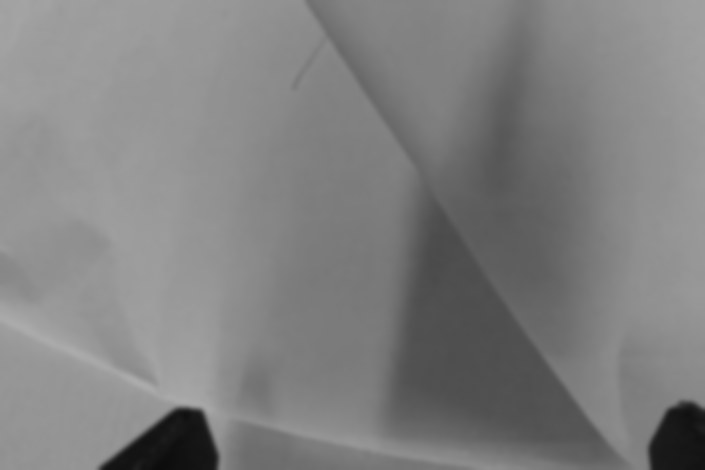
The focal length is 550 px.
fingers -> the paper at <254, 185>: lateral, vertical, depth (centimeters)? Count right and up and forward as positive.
-5.9, 0.7, 8.9

